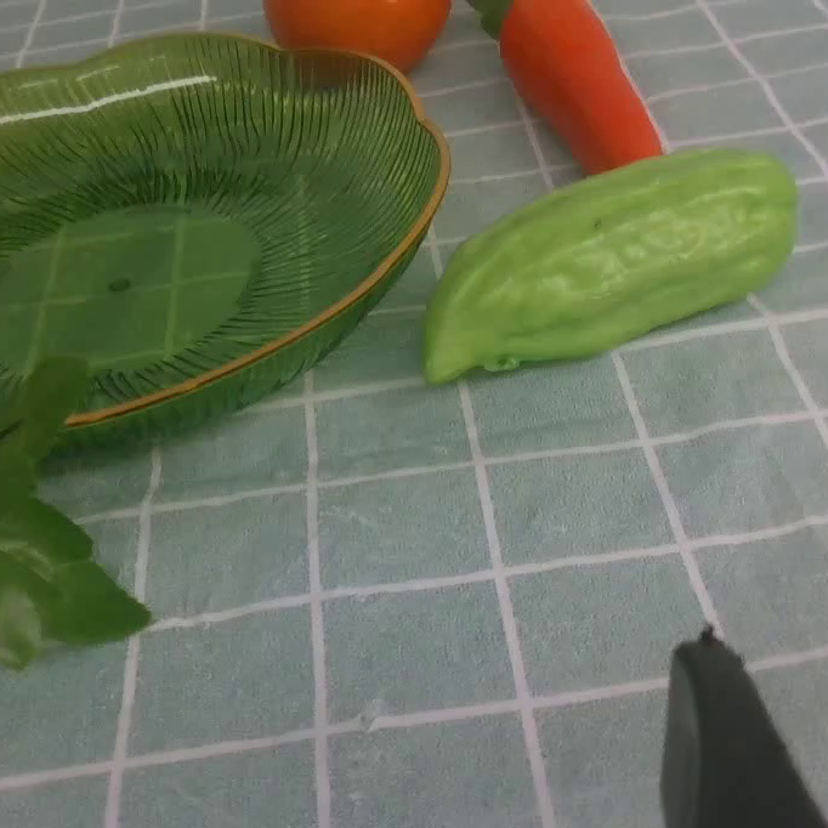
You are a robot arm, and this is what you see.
**Question:** wondering how long the gourd at column 613, row 255 is
A: 0.120 m B: 0.223 m C: 0.065 m D: 0.035 m
**Answer:** A

